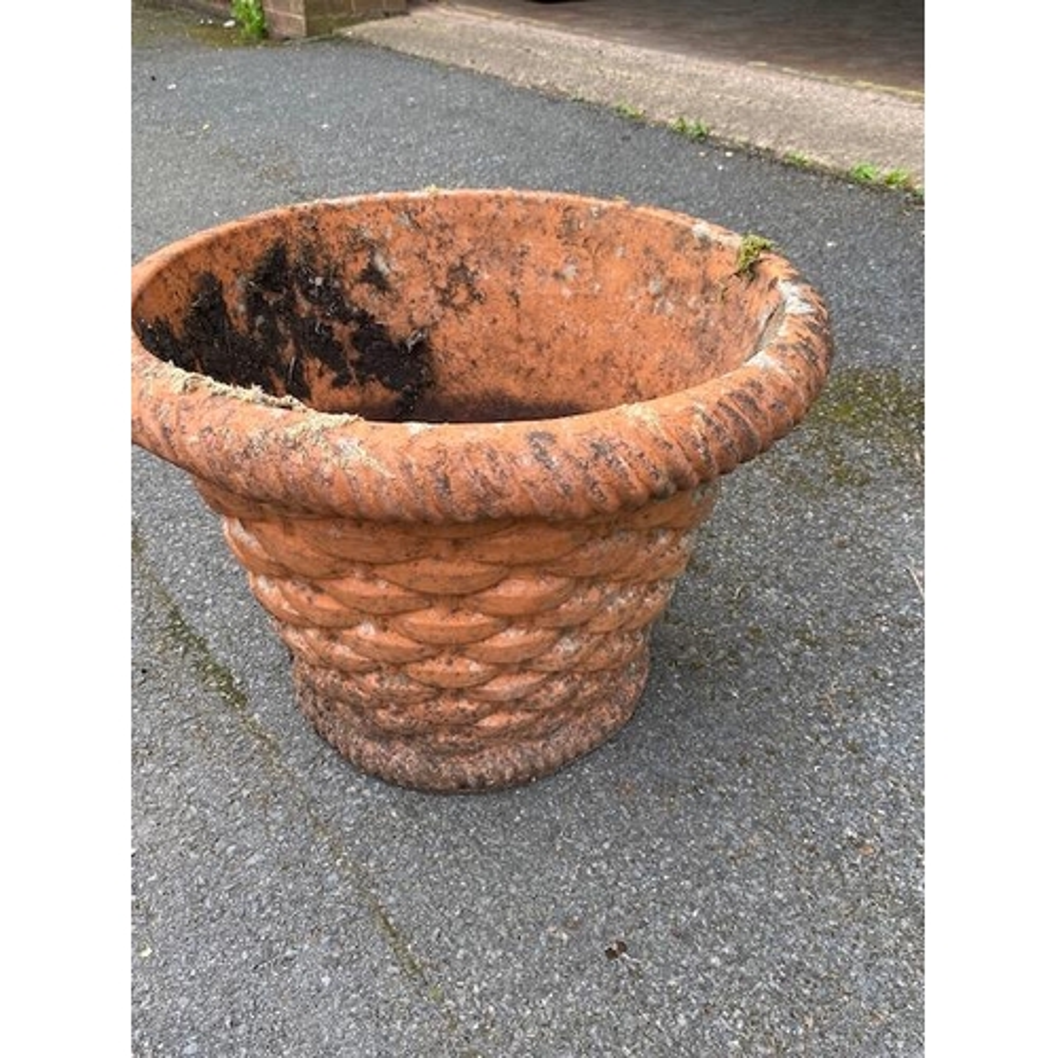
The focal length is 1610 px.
1. Which object has the greater depth, the planter rim or the spot at (610, 316)?
[1] the planter rim
[2] the spot at (610, 316)
2
2. From this vantage point, how far off is the spot at (745, 697)?
[1] 1.48 m
[2] 2.79 m
1
3. How far from the camera would you say the spot at (517, 864) is?
[1] 0.42 m
[2] 0.74 m
[3] 0.24 m
[4] 1.31 m
4
4. Depth estimate for the spot at (904, 671), please.
[1] 1.51 m
[2] 0.75 m
1
